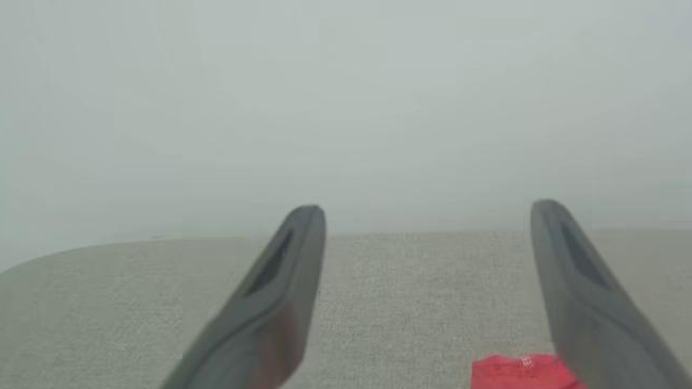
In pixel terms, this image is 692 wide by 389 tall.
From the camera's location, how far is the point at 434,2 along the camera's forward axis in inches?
22.25

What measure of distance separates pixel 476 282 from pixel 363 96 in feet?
0.981

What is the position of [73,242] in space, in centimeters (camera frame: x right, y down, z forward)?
(-35.7, 6.3, 77.2)

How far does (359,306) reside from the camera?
1.301 ft

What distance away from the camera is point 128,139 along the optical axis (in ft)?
2.272

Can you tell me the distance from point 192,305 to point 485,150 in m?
0.373

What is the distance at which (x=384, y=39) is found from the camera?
0.591 m

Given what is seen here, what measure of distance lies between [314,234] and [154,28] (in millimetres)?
599

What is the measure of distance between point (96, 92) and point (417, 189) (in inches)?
15.56

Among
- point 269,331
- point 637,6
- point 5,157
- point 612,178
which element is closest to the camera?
point 269,331

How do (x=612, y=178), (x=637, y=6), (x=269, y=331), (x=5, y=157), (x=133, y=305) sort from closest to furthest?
1. (x=269, y=331)
2. (x=133, y=305)
3. (x=637, y=6)
4. (x=612, y=178)
5. (x=5, y=157)

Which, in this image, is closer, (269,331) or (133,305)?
(269,331)

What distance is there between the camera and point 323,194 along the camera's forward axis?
2.230 ft

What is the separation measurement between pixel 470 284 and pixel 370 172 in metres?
0.283

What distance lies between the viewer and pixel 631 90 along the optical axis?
56.7cm

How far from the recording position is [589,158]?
1.997ft

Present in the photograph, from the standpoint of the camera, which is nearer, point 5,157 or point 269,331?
point 269,331

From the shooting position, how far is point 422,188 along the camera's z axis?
65.9 cm

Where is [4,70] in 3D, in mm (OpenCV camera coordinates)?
(-393, -145, 680)

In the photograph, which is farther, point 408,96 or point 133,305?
point 408,96

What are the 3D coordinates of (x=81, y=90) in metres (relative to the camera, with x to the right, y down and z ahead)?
(-0.305, -0.124, 0.674)

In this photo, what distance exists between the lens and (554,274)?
0.082m

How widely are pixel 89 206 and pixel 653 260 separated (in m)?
0.676
